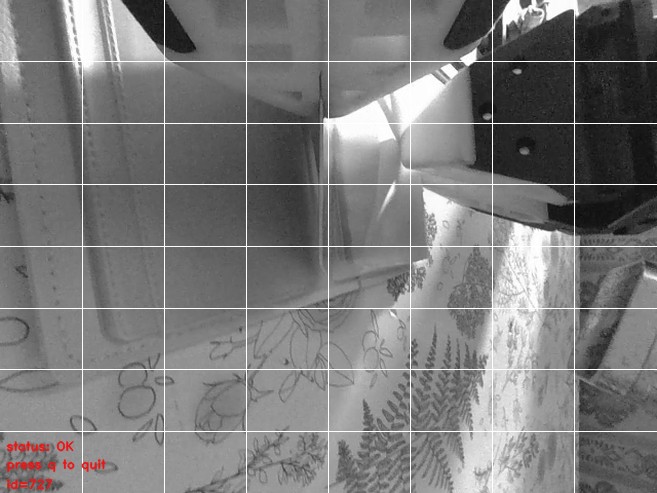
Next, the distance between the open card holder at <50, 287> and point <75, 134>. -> Approximately 3.1 centimeters
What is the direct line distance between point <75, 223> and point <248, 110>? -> Approximately 5.4 centimeters
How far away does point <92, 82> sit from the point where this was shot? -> Approximately 8.3 centimeters
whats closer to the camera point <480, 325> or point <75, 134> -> Point <75, 134>
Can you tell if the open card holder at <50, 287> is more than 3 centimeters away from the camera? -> Yep
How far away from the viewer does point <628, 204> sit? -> Approximately 13.3 centimeters
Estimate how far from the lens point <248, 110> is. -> Approximately 11.1 centimeters
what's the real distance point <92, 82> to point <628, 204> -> Approximately 16.0 centimeters
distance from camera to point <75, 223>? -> Approximately 8.1 centimeters
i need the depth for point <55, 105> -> Approximately 7.9 centimeters
